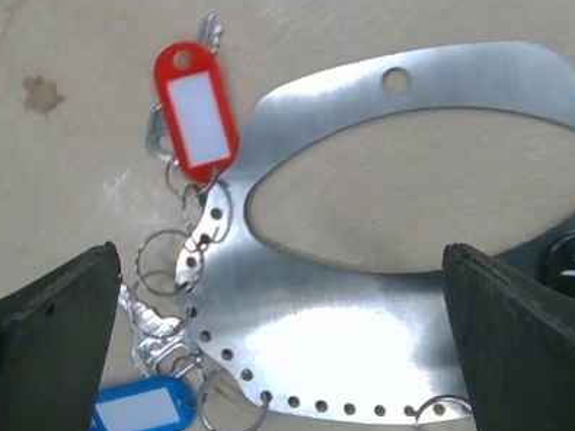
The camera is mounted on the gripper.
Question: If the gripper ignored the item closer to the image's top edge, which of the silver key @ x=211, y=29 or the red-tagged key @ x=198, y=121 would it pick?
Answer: the red-tagged key

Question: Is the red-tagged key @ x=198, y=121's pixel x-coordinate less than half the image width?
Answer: yes

